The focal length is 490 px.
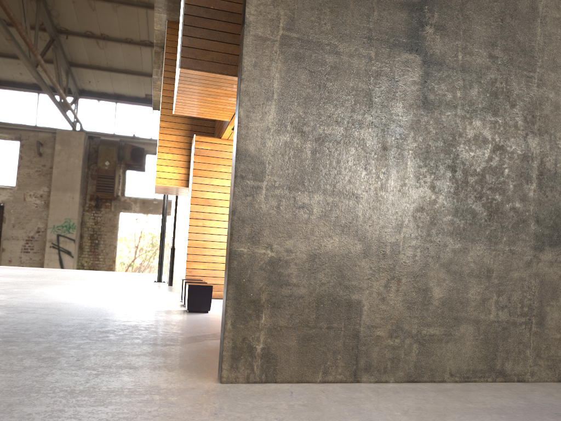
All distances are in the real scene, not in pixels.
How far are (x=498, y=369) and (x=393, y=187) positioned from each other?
155 centimetres

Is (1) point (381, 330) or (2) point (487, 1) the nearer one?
(1) point (381, 330)

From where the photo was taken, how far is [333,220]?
3.28 m

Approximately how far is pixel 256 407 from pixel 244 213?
3.90 feet

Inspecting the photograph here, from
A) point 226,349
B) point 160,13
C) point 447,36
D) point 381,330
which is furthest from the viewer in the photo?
point 160,13

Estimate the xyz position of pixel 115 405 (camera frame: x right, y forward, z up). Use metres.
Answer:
(-0.85, 2.50, -0.88)

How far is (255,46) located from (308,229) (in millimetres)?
1256

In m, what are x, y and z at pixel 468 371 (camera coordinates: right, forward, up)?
(1.35, 3.49, -0.98)

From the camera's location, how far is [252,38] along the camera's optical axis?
318cm

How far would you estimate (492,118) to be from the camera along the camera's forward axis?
3.63 meters

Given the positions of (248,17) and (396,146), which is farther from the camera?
(396,146)

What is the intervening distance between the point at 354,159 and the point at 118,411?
213 centimetres

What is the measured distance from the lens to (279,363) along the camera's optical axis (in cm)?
315

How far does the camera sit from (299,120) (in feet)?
10.6

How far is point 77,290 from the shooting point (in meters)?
9.32

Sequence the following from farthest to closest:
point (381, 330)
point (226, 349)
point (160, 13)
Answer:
point (160, 13), point (381, 330), point (226, 349)

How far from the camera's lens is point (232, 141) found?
369 inches

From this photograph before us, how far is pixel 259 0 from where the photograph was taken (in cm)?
321

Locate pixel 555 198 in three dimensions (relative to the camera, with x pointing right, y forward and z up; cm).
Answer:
(212, 374, 28)

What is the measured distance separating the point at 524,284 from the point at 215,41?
178 inches

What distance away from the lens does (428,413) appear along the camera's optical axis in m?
2.69

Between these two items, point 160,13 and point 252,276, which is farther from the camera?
point 160,13

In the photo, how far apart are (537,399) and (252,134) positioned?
99.0 inches
